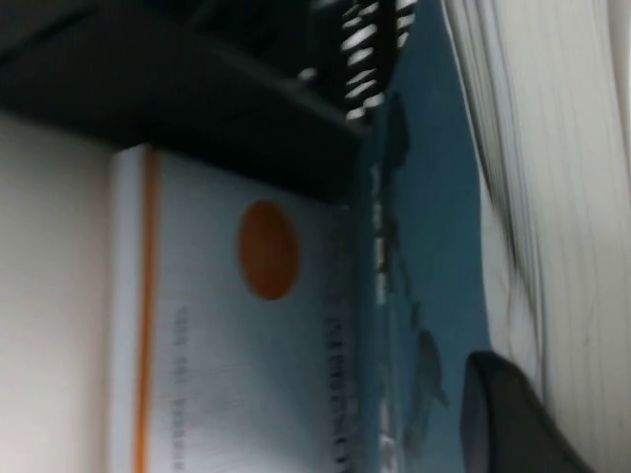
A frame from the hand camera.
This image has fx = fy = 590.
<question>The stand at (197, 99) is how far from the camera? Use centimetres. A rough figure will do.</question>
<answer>Approximately 25 cm.</answer>
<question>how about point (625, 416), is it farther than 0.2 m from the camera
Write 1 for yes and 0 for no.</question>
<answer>0</answer>
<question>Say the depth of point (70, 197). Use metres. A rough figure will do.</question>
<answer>Depth: 0.28 m.</answer>
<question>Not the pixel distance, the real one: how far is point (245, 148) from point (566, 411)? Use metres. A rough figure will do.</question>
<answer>It comes to 0.23 m.</answer>
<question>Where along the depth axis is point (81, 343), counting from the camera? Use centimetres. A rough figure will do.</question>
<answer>Looks like 27 cm.</answer>
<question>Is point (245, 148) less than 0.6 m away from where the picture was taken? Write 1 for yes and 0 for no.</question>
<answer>1</answer>
